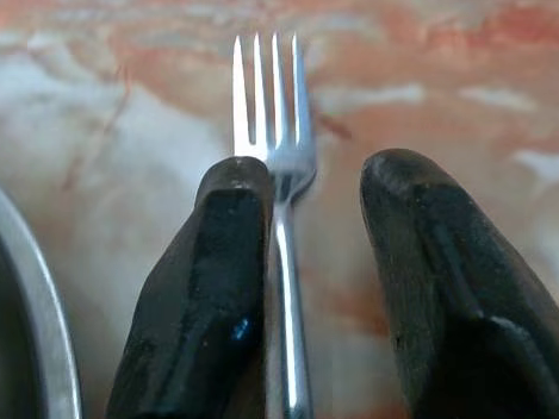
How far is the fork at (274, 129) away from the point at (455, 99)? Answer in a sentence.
My estimate is 61 millimeters.
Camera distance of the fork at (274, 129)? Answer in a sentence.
The fork at (274, 129) sits about 143 millimeters away.
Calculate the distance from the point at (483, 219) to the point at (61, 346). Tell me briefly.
approx 68 millimeters
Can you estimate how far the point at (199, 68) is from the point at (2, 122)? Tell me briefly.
Approximately 67 millimeters.
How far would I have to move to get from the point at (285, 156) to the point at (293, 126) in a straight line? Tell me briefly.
Straight line: 12 millimeters.
